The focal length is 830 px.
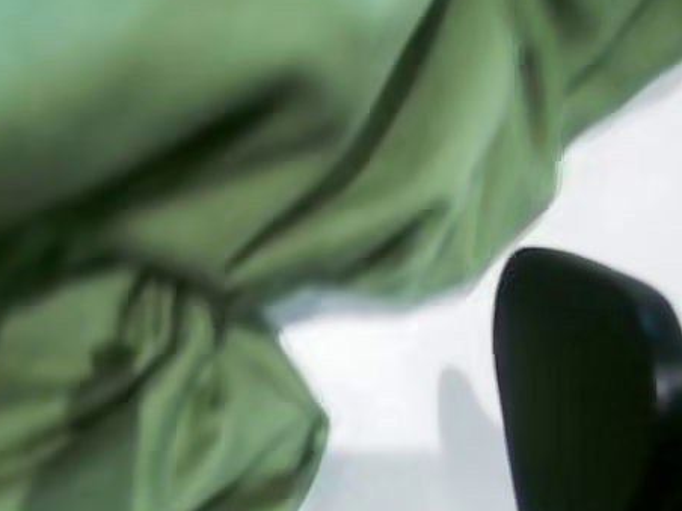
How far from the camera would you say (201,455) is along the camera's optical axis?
18.9 centimetres

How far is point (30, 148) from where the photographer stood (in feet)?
0.425

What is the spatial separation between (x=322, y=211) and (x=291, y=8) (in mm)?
55

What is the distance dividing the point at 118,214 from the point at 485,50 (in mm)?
86

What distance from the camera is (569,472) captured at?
0.276 ft

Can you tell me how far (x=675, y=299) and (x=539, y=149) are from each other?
0.190ft

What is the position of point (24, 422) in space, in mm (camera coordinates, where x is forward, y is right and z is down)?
(183, -74, 39)

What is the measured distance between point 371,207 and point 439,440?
0.079m

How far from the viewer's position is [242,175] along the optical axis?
0.158m

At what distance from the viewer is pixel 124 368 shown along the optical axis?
0.606 feet

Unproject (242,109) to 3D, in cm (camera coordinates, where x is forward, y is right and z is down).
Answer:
(14.2, -1.7, -2.4)

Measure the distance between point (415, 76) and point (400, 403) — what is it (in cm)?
9.0

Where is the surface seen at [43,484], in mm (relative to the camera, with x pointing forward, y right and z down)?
(188, -72, 55)

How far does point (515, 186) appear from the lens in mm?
220

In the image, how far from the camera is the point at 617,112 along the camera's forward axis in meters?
0.240

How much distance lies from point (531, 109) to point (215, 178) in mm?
93

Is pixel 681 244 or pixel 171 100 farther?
pixel 681 244

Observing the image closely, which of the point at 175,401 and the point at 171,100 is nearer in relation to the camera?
the point at 171,100

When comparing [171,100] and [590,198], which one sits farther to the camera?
[590,198]

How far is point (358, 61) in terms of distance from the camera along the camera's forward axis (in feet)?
0.474

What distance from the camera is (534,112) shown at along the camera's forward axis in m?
0.216
